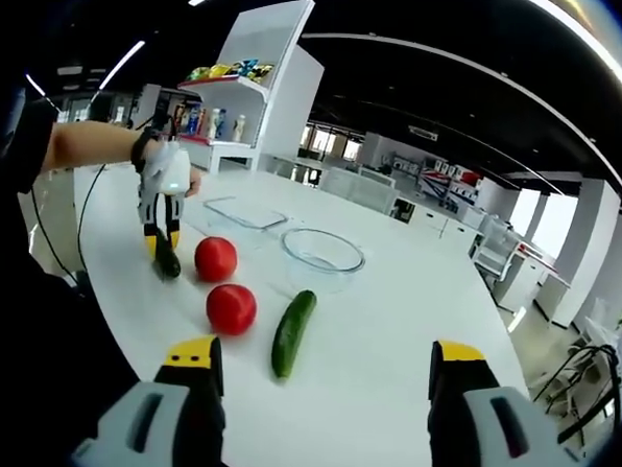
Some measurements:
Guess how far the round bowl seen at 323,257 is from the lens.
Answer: 44.1 centimeters
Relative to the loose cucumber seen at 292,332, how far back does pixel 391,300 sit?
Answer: 16.2 centimeters
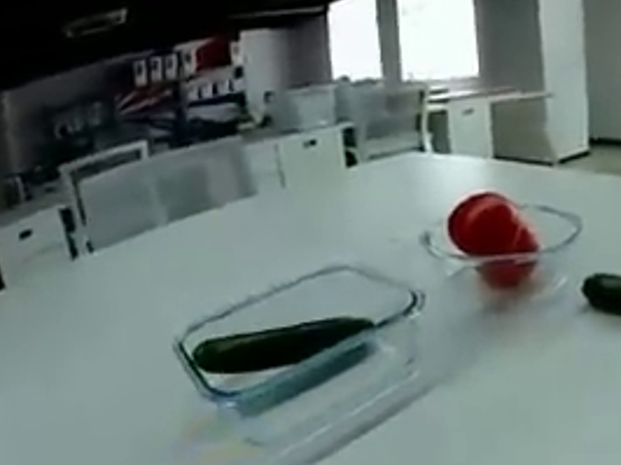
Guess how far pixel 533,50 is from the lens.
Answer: 370.1 centimeters
